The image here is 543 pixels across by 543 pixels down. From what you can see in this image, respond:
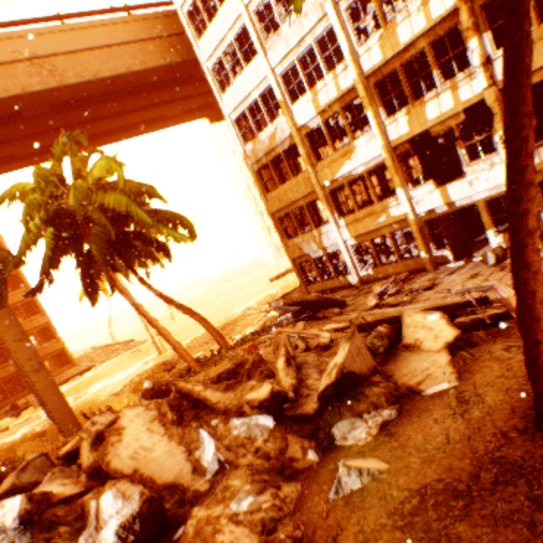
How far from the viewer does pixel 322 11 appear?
2123cm

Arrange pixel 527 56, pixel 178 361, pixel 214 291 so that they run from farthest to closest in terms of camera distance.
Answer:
pixel 214 291
pixel 178 361
pixel 527 56

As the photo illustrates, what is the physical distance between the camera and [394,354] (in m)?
10.8

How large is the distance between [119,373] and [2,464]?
1959cm

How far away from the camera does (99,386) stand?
111 ft

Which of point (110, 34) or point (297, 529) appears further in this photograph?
point (110, 34)

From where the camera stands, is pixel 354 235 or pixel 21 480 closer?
pixel 21 480

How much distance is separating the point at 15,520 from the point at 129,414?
10.4ft

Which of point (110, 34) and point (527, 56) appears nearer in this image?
point (527, 56)

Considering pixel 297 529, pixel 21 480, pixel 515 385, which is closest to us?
pixel 297 529

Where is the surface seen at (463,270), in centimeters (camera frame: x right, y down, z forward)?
(783, 11, 1907)

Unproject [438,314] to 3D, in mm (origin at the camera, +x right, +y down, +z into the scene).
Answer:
(3895, 1080, 10774)

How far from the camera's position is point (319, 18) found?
21478 millimetres

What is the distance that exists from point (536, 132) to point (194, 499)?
91.1 ft

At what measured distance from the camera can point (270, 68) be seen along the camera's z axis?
81.4 feet

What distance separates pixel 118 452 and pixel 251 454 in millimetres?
3065

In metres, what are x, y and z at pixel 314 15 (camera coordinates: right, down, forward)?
(1.89, -10.52, 21.59)

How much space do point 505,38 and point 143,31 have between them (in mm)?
28613

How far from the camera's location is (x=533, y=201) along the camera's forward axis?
6.27 metres

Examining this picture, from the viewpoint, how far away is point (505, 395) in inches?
316

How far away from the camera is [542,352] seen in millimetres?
6474

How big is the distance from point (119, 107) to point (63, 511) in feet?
99.6

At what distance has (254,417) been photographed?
9.23 m
